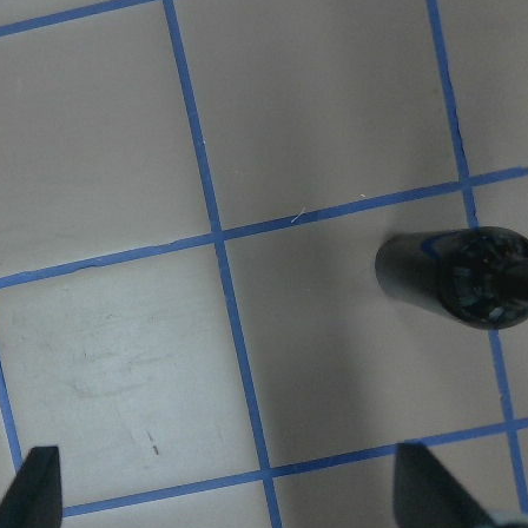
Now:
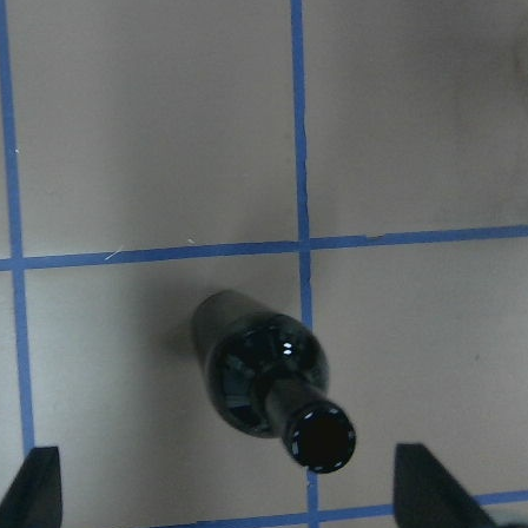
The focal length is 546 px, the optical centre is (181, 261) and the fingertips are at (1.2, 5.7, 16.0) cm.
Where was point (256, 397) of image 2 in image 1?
[497, 292]
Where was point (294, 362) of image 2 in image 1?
[518, 259]
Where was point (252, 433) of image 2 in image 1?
[483, 325]
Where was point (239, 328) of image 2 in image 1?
[454, 246]
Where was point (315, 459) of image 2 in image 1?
out of view
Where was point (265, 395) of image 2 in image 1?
[507, 285]
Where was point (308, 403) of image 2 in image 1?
out of view
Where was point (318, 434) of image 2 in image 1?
out of view
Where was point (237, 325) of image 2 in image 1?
[449, 246]
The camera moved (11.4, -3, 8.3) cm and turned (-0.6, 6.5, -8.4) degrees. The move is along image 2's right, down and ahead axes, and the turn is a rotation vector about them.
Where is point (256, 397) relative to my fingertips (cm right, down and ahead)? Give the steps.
In image 1: (497, 292)
Lens distortion: small
Corrected for the turn = (497, 292) rotated by (0.6, -6.5, 8.4) degrees = (412, 324)
Disparity in x = 412 - 256 = 156 px
Pixels from centre = 412 - 181 = 231 px
Depth = (focal length × move right - pixels from centre × move ahead) / disparity = (546 × 11.4 - 231 × 8.3) / 156 = (6224.4 - 1917.3) / 156 = 4307.1 / 156 = 27.6 cm
Right of the camera = (x - centre x) × depth / focal length = (256 - 181) × 27.6 / 546 = 3.8 cm
Down from the camera = (y - centre y) × depth / focal length = (397 - 261) × 27.6 / 546 = 6.9 cm
Offset = (right, down, depth) - fingertips = (3.8, 6.9, 27.6) - (1.2, 5.7, 16.0) = (2.6, 1.2, 11.6) cm
Between the fingers? no
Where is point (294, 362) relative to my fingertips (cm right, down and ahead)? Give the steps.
In image 1: (518, 259)
Lens distortion: small
Corrected for the turn = (518, 259) rotated by (0.6, -6.5, 8.4) degrees = (435, 296)
Disparity in x = 435 - 294 = 141 px
Pixels from centre = 435 - 181 = 254 px
Depth = (focal length × move right - pixels from centre × move ahead) / disparity = (546 × 11.4 - 254 × 8.3) / 141 = (6224.4 - 2108.2) / 141 = 4116.2 / 141 = 29.2 cm
Right of the camera = (x - centre x) × depth / focal length = (294 - 181) × 29.2 / 546 = 6.0 cm
Down from the camera = (y - centre y) × depth / focal length = (362 - 261) × 29.2 / 546 = 5.4 cm
Offset = (right, down, depth) - fingertips = (6.0, 5.4, 29.2) - (1.2, 5.7, 16.0) = (4.8, -0.3, 13.2) cm
Between the fingers? no
